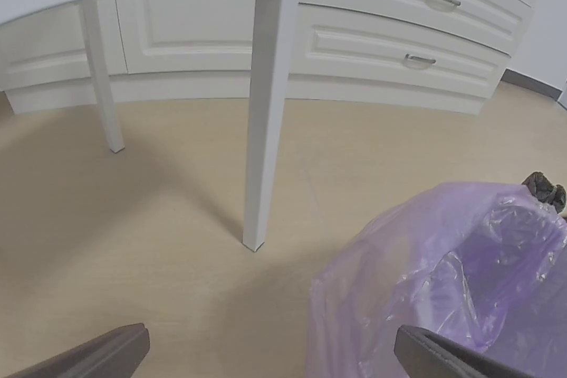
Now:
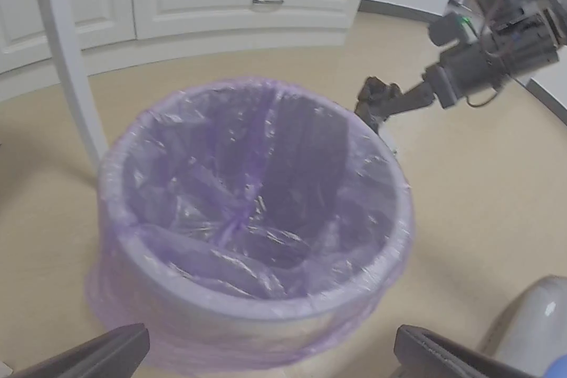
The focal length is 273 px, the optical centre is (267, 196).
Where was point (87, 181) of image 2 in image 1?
[225, 223]
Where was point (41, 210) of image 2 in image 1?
[164, 241]
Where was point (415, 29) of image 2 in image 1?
[543, 105]
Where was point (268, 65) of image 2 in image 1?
[410, 126]
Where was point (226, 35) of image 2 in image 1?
[372, 86]
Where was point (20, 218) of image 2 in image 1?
[138, 243]
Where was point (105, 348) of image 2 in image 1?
on the gripper
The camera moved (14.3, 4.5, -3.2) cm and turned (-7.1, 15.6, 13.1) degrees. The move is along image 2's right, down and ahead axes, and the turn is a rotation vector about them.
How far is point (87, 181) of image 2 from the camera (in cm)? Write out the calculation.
Match in image 1: (225, 223)
Lens distortion: too large to triangulate
Depth ~ 44.6 cm
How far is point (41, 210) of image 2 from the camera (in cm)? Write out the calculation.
Match in image 1: (164, 241)
Lens distortion: too large to triangulate
Depth ~ 39.1 cm
